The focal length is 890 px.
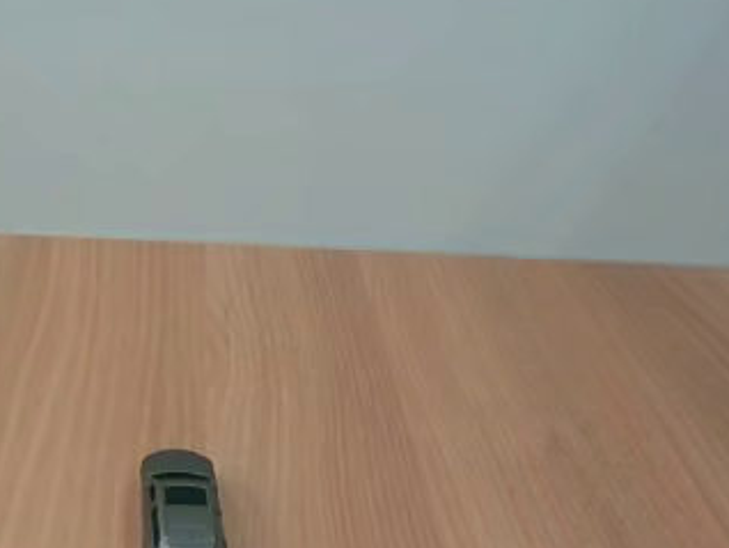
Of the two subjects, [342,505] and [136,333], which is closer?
[342,505]

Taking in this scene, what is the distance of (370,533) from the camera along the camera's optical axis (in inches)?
12.20

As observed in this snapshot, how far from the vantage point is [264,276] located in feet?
1.521

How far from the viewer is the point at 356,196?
1.618 feet

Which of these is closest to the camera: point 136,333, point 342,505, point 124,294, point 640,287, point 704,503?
point 342,505

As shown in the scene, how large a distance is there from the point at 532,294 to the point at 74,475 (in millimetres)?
270

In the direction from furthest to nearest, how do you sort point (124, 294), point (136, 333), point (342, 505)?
point (124, 294)
point (136, 333)
point (342, 505)

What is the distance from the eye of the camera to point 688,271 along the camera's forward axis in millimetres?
542

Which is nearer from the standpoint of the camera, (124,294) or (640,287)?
(124,294)

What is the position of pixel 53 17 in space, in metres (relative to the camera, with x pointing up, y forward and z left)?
(0.122, 0.419, 0.147)

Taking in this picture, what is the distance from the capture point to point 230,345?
0.402 m

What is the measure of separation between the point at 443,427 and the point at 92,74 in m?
0.240

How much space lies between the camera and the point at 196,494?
0.925 ft

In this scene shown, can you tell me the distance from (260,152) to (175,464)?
8.41 inches

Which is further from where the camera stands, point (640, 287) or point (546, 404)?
point (640, 287)

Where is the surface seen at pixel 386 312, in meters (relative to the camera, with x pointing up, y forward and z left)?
(-0.020, 0.448, -0.010)

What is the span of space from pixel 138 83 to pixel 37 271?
10.6 centimetres

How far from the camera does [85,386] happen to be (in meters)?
0.359

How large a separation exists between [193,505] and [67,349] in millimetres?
133

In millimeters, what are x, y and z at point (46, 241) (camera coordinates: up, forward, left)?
(18, 464, 170)

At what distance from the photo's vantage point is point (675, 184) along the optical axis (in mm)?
525

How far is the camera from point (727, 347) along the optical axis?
469 mm

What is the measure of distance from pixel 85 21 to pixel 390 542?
0.281 meters
